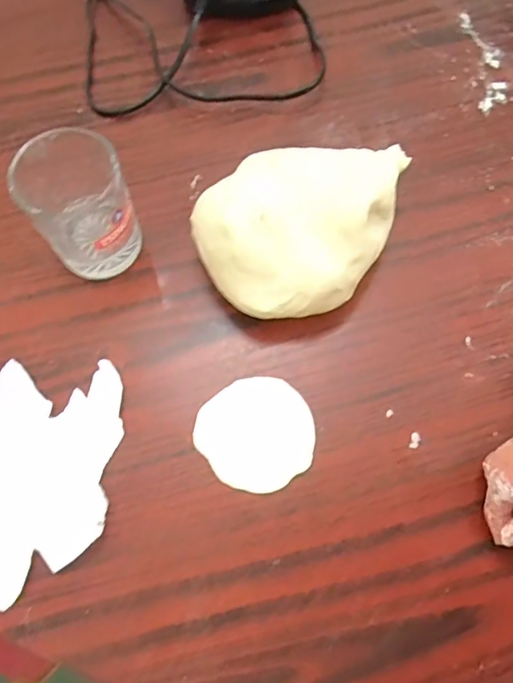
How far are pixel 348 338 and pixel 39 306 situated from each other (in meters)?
0.221

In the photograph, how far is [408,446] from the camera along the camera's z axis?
0.340m

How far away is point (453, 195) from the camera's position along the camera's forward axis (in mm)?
410

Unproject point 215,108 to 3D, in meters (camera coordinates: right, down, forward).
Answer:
(-0.034, -0.194, 0.435)

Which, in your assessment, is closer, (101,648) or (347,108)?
(101,648)

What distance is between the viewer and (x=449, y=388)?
35.4 centimetres

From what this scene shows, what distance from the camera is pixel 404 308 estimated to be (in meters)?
0.372

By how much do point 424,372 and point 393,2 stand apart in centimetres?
34.9

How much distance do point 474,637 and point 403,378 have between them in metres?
0.157

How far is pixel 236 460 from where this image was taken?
33.5 centimetres

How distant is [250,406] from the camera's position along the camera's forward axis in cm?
34.8

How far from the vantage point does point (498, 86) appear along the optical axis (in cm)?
44.4

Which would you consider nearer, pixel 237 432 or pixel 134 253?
pixel 237 432

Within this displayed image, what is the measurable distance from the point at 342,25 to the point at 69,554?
1.561ft

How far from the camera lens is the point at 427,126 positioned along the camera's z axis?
0.433m

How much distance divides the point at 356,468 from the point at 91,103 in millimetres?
365

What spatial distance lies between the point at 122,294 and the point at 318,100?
0.235 meters

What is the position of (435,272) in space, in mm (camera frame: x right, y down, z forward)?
(131, -51, 385)

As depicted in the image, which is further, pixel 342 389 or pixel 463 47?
pixel 463 47

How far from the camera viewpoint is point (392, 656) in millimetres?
298

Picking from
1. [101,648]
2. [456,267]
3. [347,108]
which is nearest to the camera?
[101,648]

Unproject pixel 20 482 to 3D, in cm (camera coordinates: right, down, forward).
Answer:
(-14.5, 8.6, 32.1)

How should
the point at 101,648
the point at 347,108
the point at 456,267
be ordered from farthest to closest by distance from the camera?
1. the point at 347,108
2. the point at 456,267
3. the point at 101,648
